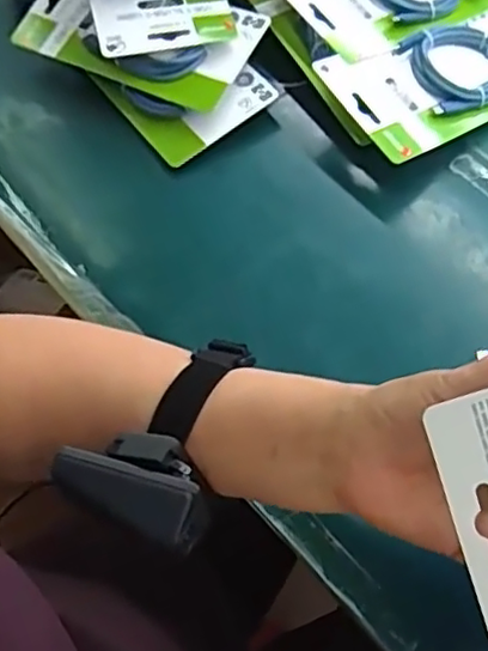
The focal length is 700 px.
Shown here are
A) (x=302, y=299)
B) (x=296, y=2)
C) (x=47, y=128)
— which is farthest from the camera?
(x=47, y=128)

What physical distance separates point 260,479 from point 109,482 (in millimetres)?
66

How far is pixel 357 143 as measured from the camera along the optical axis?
21.11 inches

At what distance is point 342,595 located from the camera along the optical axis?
387 mm

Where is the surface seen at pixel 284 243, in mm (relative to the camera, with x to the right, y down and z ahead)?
(31, -56, 518)

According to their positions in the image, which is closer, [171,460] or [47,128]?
[171,460]

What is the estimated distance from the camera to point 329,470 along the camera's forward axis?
0.988ft

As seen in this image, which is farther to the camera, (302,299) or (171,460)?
(302,299)

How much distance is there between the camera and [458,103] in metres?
0.527

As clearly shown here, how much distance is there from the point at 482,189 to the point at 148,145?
10.10 inches

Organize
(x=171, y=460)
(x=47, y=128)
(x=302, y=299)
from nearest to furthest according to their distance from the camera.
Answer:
(x=171, y=460) → (x=302, y=299) → (x=47, y=128)

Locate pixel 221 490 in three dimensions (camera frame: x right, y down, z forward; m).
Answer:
(-0.010, 0.081, 0.336)

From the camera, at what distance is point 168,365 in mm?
361

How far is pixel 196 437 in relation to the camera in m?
0.326

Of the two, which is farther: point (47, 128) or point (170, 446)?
point (47, 128)

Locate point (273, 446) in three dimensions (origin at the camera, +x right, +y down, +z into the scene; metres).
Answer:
(0.014, 0.056, 0.313)

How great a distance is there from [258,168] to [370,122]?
0.300 ft

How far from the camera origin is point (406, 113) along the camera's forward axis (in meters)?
0.527

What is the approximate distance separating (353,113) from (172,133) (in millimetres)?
136

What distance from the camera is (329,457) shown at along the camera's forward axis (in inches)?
11.83

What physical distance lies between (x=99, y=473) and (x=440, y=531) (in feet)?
0.493

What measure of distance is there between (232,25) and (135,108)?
9.7 cm

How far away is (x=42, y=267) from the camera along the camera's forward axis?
535 mm
